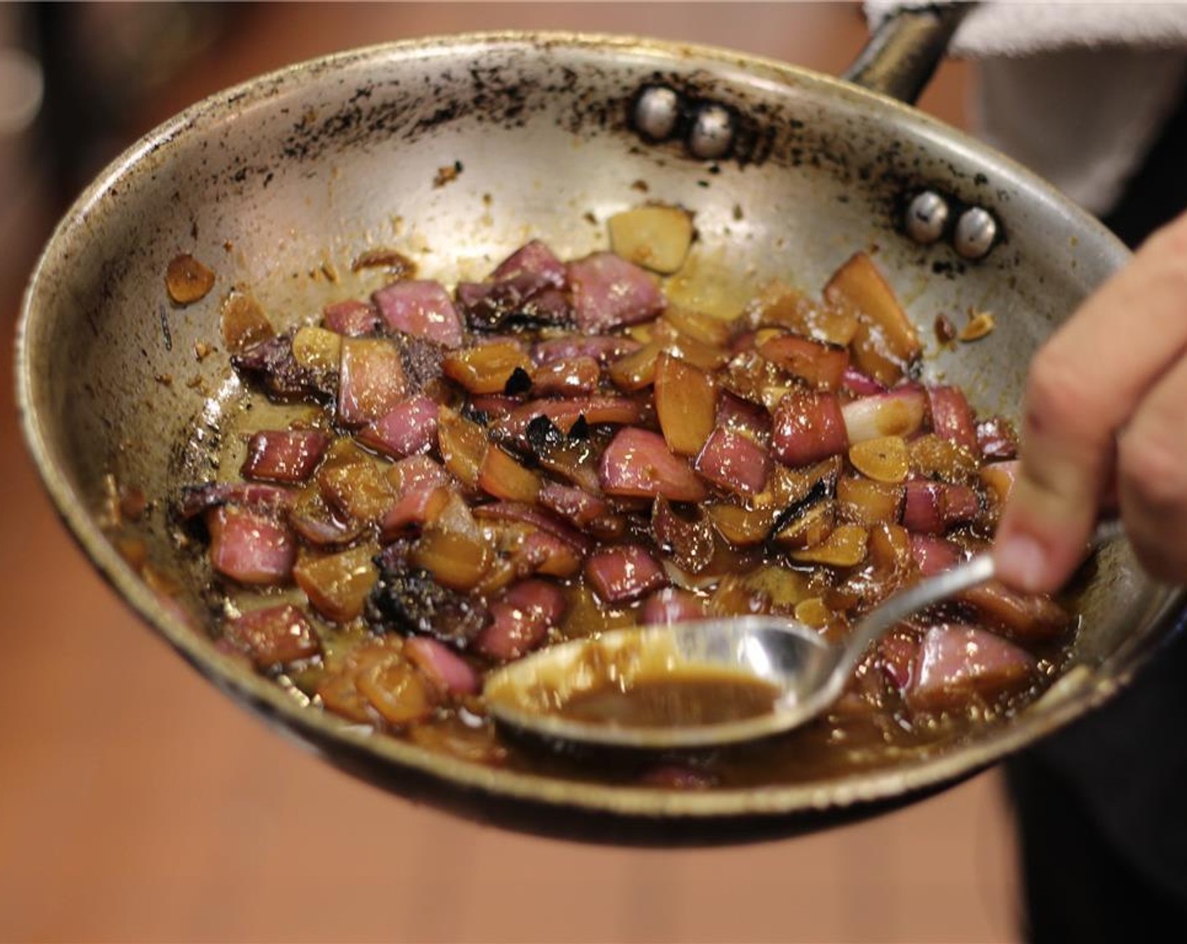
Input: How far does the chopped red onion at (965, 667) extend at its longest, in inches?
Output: Approximately 1.1 in.
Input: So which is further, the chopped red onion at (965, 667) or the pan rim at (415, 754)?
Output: The chopped red onion.
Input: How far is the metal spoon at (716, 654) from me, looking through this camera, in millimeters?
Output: Approximately 371 mm.
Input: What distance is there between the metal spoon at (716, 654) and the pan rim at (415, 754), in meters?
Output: Approximately 0.084 m.
